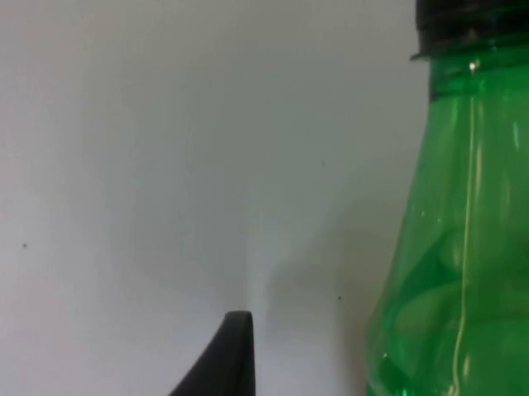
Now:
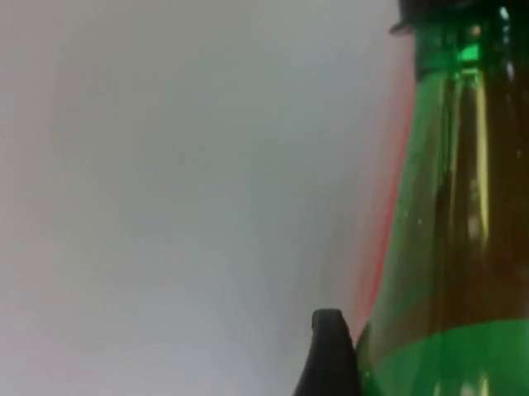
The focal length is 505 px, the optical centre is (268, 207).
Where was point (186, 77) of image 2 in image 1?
out of view
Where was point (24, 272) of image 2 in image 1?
[105, 95]
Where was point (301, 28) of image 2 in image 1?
out of view
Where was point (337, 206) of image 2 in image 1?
out of view
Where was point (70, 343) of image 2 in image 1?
[173, 209]
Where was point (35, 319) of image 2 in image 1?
[124, 169]
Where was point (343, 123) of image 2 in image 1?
out of view
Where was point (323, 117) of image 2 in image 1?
out of view
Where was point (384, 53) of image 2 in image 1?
out of view
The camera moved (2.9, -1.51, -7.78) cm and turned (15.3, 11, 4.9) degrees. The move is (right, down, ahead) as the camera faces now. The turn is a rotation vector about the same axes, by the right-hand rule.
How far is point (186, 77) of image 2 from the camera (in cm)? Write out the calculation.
In image 1: out of view, so can't triangulate
Depth by eye ~ 20.4 cm
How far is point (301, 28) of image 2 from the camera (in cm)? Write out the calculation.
In image 1: out of view, so can't triangulate
Depth by eye ~ 21.1 cm
